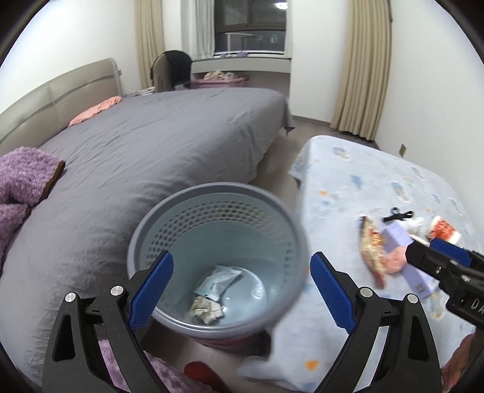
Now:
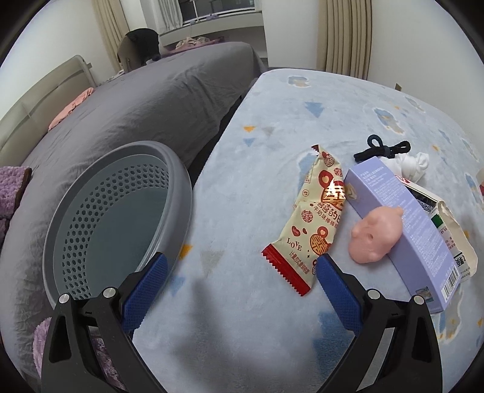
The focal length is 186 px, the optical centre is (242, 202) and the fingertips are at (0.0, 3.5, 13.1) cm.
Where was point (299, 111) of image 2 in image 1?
[349, 183]
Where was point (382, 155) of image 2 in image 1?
[398, 219]
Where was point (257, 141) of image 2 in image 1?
[331, 203]
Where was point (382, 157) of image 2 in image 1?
[398, 220]
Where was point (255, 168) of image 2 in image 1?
[335, 223]
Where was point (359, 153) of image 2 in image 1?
[386, 217]
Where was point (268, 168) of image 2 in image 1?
[342, 224]
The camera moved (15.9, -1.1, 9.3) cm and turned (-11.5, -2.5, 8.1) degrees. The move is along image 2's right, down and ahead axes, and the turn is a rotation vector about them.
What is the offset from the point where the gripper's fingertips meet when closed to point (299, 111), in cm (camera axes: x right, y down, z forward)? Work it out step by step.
In image 1: (349, 183)
Lens distortion: too large to triangulate
Depth by eye ≈ 25.1 cm
Right of the camera ≈ 8.8 cm
Down from the camera ≈ -14.0 cm
From the fingertips = (right, down, depth) − fingertips = (8.8, -14.0, 25.1) − (0.0, 3.5, 13.1) = (8.8, -17.5, 12.0) cm
Between the fingers? no
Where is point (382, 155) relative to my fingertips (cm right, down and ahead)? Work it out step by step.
In image 1: (398, 219)
Lens distortion: too large to triangulate
Depth by eye ≈ 15.9 cm
Right of the camera ≈ 15.6 cm
Down from the camera ≈ -5.2 cm
From the fingertips = (right, down, depth) − fingertips = (15.6, -5.2, 15.9) − (0.0, 3.5, 13.1) = (15.6, -8.7, 2.8) cm
Between the fingers? no
